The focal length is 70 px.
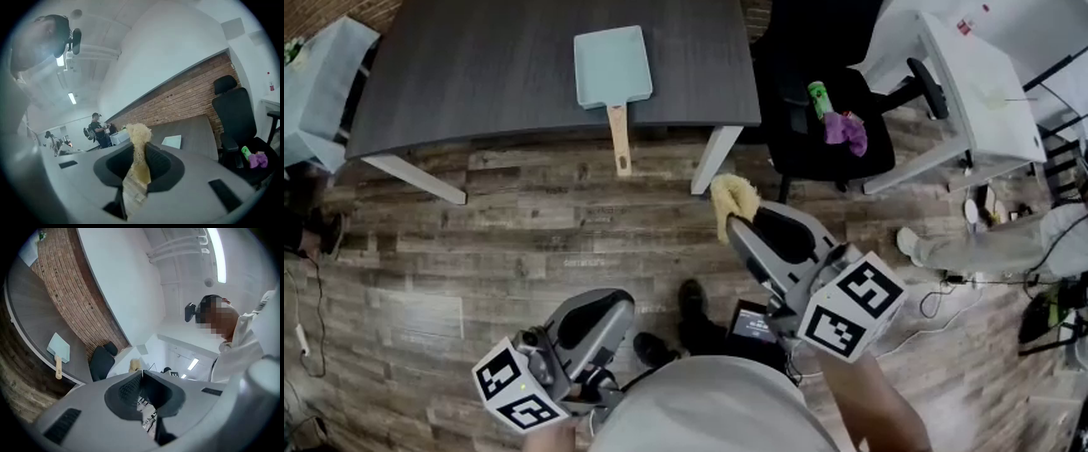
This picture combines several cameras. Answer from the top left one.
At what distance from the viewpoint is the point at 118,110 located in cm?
212.0

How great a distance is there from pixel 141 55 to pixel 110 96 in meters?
1.78

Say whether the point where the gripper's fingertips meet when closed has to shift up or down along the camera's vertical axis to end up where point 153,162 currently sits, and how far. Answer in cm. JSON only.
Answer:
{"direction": "down", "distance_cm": 2.1}

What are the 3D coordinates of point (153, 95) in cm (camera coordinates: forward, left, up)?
(125.7, -27.0, 30.3)

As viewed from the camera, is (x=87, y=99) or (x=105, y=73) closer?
(x=105, y=73)

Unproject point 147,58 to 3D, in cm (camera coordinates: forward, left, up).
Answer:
(97.4, -15.0, 91.3)

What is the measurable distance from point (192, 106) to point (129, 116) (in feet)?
5.36

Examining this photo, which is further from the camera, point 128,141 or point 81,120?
point 81,120

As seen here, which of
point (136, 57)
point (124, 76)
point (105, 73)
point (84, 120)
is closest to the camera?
point (136, 57)

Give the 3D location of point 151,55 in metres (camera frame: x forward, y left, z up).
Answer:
(0.918, -0.198, 0.946)

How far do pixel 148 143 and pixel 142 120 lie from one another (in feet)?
5.13

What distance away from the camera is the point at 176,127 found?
80.1cm

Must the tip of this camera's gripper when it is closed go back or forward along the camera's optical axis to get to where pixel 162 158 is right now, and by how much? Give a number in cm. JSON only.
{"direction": "back", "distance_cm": 4.2}

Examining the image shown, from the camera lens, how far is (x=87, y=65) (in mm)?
1578

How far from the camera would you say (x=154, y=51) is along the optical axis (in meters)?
0.86

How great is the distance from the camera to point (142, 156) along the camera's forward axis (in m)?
0.10

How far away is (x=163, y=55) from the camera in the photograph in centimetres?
78.9

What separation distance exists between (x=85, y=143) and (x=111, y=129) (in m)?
2.07

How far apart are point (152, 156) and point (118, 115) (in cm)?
260.3

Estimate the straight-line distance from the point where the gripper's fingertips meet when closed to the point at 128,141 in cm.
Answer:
102.5

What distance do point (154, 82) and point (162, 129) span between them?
2.515 ft

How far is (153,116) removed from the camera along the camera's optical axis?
1374mm

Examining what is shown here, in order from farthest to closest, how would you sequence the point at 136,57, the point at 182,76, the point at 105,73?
the point at 105,73 → the point at 136,57 → the point at 182,76

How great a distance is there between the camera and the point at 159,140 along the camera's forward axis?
672 millimetres

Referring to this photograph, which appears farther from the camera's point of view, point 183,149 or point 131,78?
point 131,78

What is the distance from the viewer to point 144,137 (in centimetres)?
10.5

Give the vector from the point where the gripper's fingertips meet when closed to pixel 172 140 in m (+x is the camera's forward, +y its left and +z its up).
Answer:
(0.461, -0.321, -0.232)
